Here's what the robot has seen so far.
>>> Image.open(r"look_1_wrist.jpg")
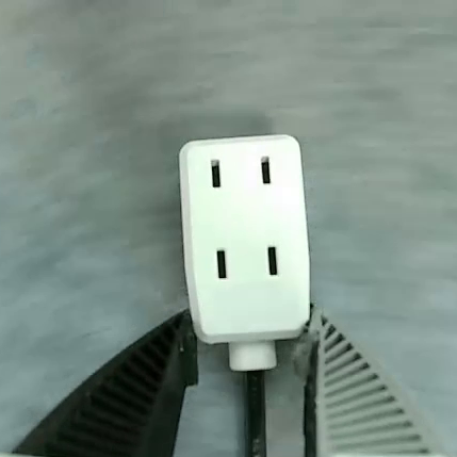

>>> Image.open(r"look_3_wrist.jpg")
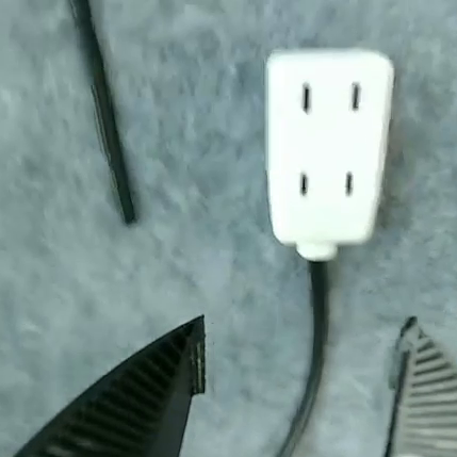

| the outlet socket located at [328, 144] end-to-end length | 5.7 centimeters. |
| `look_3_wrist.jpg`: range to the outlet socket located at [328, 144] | 12.2 centimeters. |
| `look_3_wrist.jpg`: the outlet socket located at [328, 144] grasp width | 3.0 centimeters. |
